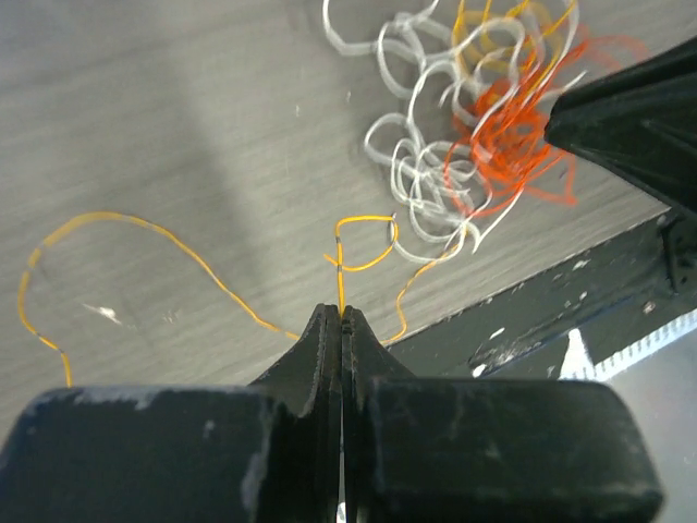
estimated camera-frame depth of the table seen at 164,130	24.2 centimeters
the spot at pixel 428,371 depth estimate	32.8 centimeters
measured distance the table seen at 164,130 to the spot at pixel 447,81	18.3 centimeters
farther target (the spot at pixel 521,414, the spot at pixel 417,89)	the spot at pixel 417,89
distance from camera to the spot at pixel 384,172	28.7 centimeters
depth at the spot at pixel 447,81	28.8 centimeters
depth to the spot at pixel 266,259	27.4 centimeters
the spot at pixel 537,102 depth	31.1 centimeters
